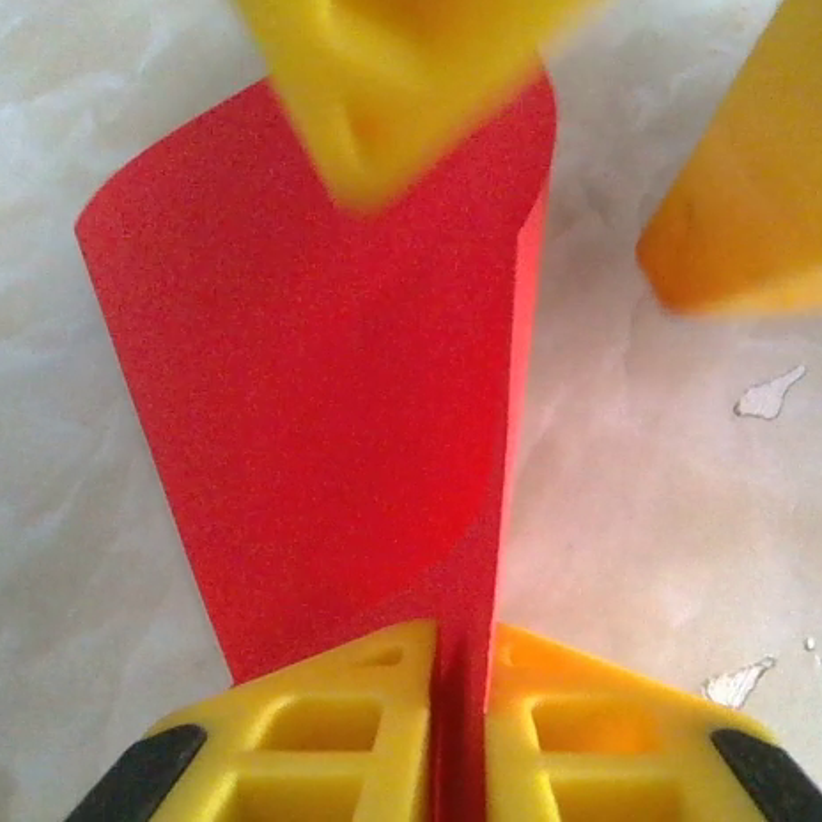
Input: In its own camera frame, must the tool tip rise or drop to point straight at the faint stain at column 760, row 401?
Output: Up
Input: How far do the arm's fingertips sit from the red paper at column 325, row 362, in inches?
Output: 2.6 inches
Input: Left/right offset of the faint stain at column 760, row 401 with respect to the end effector, in inches?
Output: 2.3 inches to the right
Input: What's the along-axis gap between the gripper tips and the faint stain at column 760, row 401, in inches?
Output: 2.0 inches
